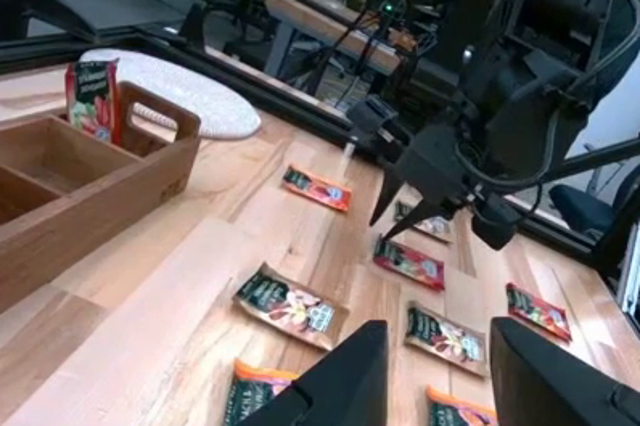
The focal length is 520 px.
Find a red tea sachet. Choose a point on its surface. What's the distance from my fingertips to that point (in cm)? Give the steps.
Where the fingertips would meet: at (444, 347), depth ≈ 11.0 cm
Red tea sachet: at (94, 103), depth ≈ 38.1 cm
Ahead = object depth - fingertip depth = 38.1 - 11.0 = 27.1 cm
Right of the fingertips ≈ -23.3 cm
Down from the fingertips ≈ -13.1 cm
Distance = sqrt(ahead^2 + right^2 + down^2) = sqrt(27.1^2 + (-23.3)^2 + (-13.1)^2) = 38.1 cm
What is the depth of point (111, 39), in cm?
62.7
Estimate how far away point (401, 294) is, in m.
0.465
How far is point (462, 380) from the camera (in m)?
0.397
